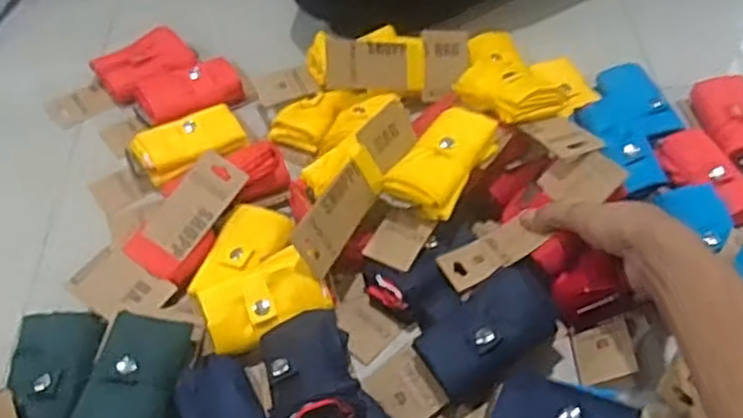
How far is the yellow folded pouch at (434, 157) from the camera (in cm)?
59.5
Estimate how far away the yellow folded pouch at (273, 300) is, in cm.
55.3
